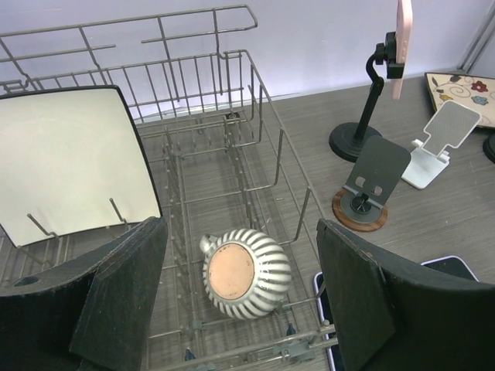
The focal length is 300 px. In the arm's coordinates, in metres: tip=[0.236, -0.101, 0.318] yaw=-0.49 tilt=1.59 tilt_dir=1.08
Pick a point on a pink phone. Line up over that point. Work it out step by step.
Pink phone: at (406, 23)
Spot straight below the gripper: (245, 356)
Error right in the picture ≈ 0.212 m
Error up in the picture ≈ 0.335 m
Picture right, in the arm's axes = (cos(yaw), sin(yaw)) = (cos(-0.49), sin(-0.49)) = (0.882, -0.471)
Picture up, in the arm's axes = (-sin(yaw), cos(yaw)) = (0.471, 0.882)
Move = error right * picture right + error up * picture up = 0.212 * (0.882, -0.471) + 0.335 * (0.471, 0.882) = (0.345, 0.196) m
Target = tip + move = (0.236, -0.101) + (0.345, 0.196) = (0.581, 0.095) m
Length of the move = sqrt(0.345^2 + 0.196^2) = 0.397 m
Lined up already (within 0.02 m)? 0.397 >= 0.02, so no
